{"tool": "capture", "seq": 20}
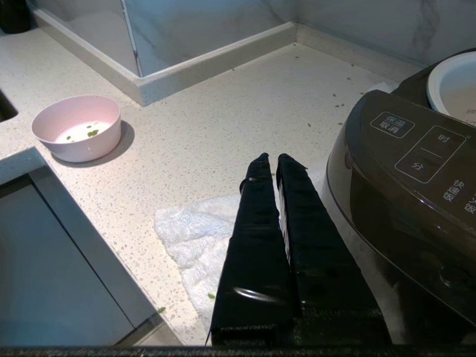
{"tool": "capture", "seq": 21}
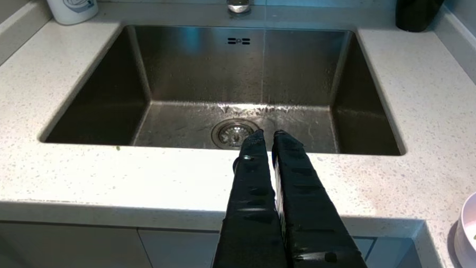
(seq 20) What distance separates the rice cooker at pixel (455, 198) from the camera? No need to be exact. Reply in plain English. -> Roughly 14 cm.
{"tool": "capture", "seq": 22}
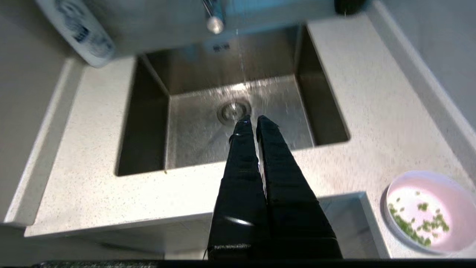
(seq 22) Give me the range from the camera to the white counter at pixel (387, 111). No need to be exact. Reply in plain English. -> I'd estimate 48 cm.
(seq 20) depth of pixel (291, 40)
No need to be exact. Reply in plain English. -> Somewhere near 72 cm.
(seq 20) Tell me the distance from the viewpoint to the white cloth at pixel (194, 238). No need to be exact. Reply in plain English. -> Somewhere near 35 cm.
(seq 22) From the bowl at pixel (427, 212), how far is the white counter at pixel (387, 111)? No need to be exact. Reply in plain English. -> Close to 20 cm.
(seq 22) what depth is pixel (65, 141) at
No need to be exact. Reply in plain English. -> Around 57 cm.
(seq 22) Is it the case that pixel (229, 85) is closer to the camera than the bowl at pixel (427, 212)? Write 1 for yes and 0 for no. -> 0
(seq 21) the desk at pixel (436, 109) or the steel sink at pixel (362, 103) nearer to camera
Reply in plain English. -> That would be the desk.
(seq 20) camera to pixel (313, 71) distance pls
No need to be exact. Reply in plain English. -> 64 cm or so.
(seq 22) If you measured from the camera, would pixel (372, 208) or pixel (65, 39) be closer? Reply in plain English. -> That would be pixel (372, 208).
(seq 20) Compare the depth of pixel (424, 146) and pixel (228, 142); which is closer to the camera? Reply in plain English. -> Pixel (424, 146).
